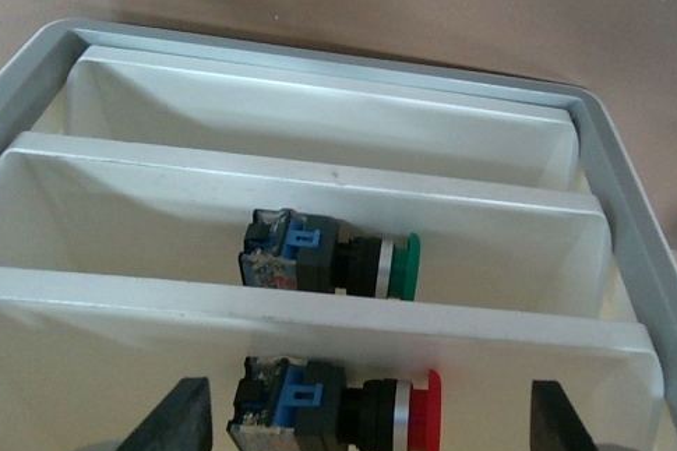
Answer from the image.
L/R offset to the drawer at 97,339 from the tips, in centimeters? Approximately 9.9 cm left.
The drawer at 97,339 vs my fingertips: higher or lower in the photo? In the photo, the drawer at 97,339 appears higher than the fingertips.
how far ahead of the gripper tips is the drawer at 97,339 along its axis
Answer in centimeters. Approximately 2.6 cm.
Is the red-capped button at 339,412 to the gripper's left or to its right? From what I can see, left.
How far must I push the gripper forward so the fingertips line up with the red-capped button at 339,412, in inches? About 1.4 in along the axis.
